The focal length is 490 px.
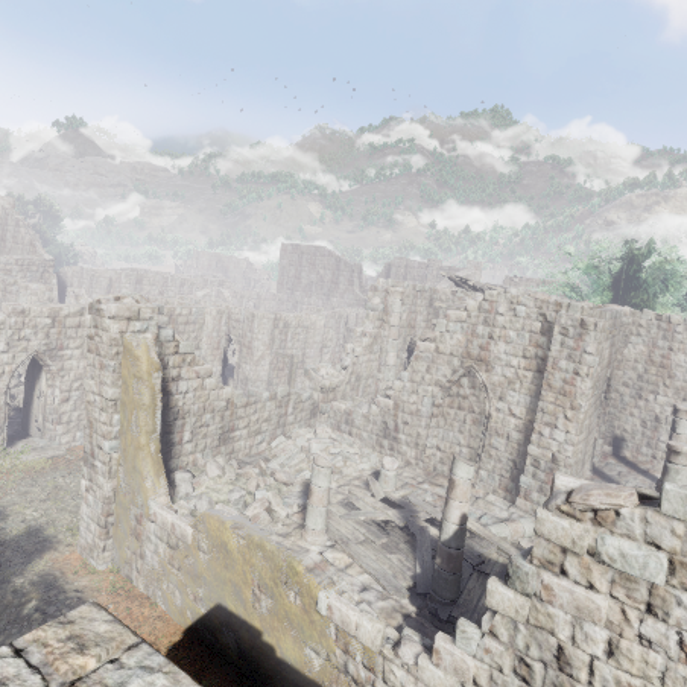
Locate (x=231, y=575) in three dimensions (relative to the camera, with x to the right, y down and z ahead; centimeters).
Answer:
(-239, 489, 1069)

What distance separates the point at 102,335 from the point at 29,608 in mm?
6691

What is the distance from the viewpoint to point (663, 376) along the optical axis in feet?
74.8

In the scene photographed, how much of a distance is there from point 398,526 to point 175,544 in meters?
5.98

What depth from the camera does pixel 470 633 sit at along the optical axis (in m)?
7.68

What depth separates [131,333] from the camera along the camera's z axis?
13.1 m

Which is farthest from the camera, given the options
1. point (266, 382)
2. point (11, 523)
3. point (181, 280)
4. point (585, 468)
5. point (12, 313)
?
point (181, 280)

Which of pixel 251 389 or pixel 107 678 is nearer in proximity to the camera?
pixel 107 678

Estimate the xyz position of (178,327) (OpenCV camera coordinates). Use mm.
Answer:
(-8725, -893, 25427)

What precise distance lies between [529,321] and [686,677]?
11.5 metres

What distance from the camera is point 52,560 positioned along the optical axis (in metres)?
13.8

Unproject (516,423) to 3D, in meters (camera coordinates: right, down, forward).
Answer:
(5.79, 2.64, 16.80)

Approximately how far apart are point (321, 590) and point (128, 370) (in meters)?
7.48

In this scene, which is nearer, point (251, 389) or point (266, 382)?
point (251, 389)

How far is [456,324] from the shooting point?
17.8 meters

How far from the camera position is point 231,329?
31864 mm

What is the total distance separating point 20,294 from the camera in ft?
92.1

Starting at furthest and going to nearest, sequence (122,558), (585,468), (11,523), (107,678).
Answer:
(585,468)
(11,523)
(122,558)
(107,678)

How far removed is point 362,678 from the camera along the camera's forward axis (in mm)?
8822

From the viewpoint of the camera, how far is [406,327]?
26449mm

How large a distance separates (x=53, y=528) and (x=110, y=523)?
3240 millimetres

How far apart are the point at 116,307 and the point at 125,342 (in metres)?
0.97
